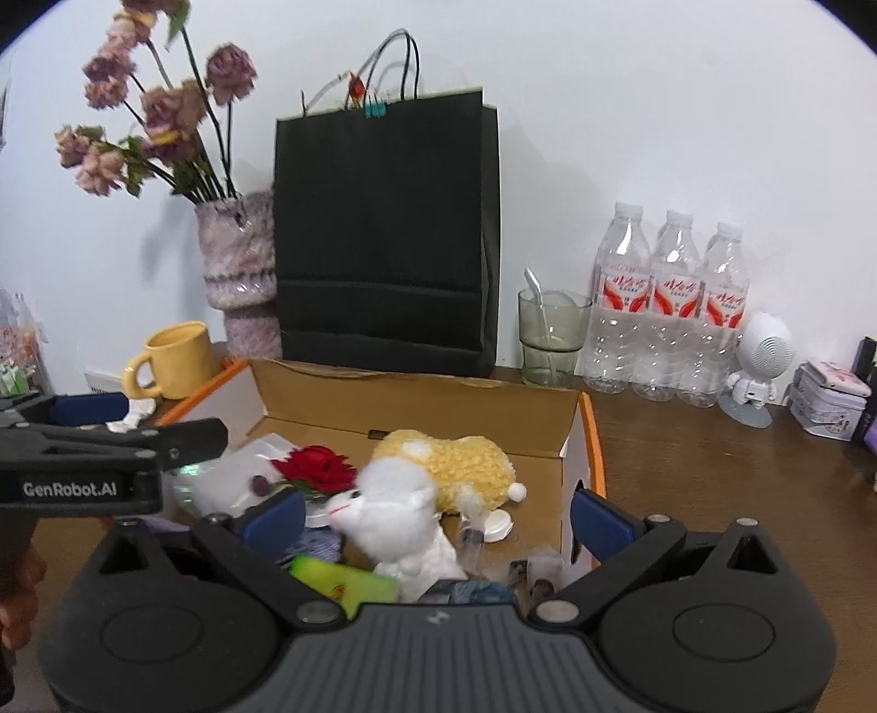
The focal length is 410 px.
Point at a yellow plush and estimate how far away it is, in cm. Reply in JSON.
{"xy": [467, 466], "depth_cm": 27.3}
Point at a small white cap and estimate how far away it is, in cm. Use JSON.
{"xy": [631, 211], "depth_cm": 37.9}
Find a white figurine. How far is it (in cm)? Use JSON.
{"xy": [391, 518], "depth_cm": 21.5}
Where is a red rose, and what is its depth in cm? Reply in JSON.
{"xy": [318, 469], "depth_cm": 23.7}
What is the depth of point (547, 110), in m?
0.38
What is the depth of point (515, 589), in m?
0.24
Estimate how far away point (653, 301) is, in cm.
40.4
